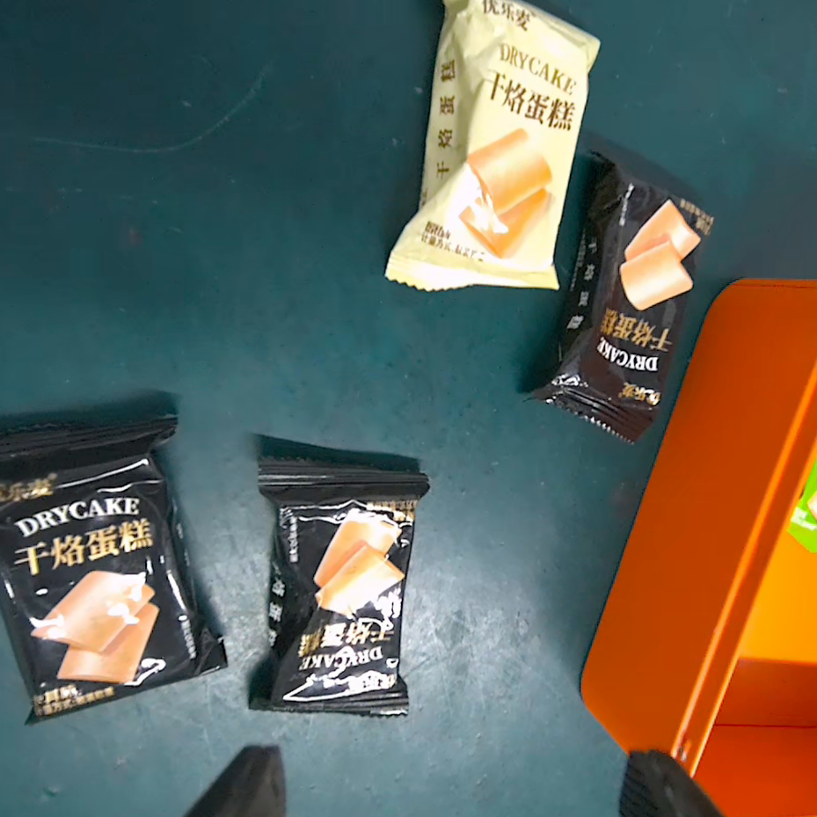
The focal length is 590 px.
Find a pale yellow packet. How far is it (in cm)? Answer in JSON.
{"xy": [508, 91], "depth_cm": 16.0}
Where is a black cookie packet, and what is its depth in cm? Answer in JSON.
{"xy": [644, 228], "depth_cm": 18.9}
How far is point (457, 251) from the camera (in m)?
0.169
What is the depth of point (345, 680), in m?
0.190
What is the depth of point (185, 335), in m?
0.161
